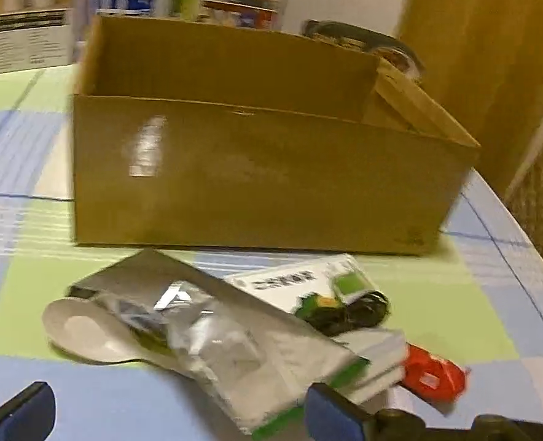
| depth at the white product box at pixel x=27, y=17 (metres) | 0.526 |
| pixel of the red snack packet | x=436, y=373 |
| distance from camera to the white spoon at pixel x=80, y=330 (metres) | 0.263 |
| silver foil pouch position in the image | x=239, y=342 |
